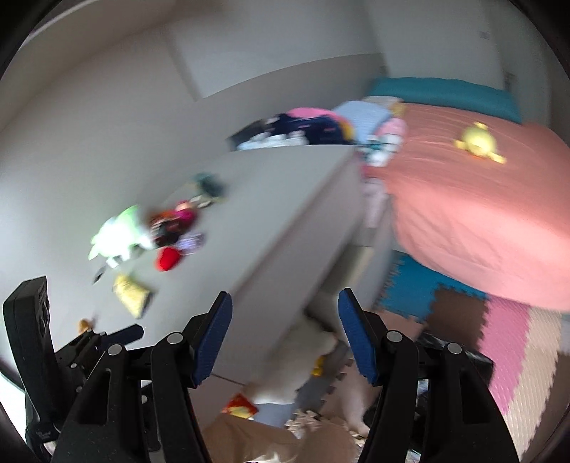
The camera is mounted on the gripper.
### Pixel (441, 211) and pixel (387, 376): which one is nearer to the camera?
pixel (387, 376)

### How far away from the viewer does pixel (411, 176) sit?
69.2 cm

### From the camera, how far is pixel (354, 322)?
9.1 cm

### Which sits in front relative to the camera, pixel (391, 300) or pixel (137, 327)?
pixel (137, 327)

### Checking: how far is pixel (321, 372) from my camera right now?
76.1 cm

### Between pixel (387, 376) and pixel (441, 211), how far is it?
78.2 cm

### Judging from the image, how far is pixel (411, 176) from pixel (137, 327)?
87.6 cm

